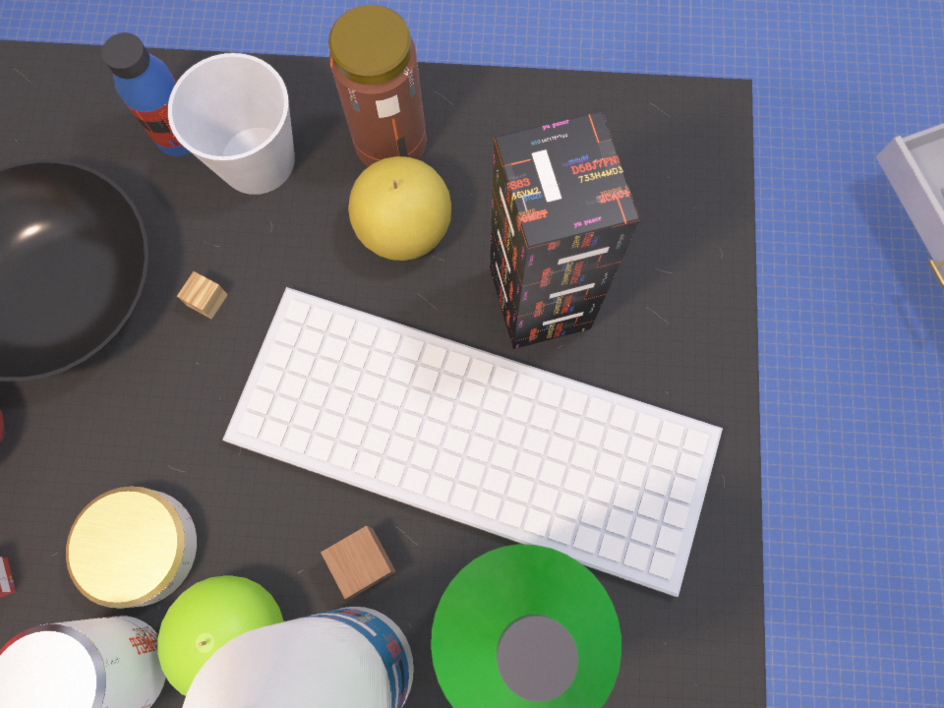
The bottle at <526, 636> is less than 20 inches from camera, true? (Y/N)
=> Y
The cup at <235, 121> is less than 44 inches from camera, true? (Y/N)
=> Y
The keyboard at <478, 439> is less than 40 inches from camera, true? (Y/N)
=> Y
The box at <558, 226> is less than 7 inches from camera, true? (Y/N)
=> N
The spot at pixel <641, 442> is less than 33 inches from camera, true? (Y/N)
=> Y
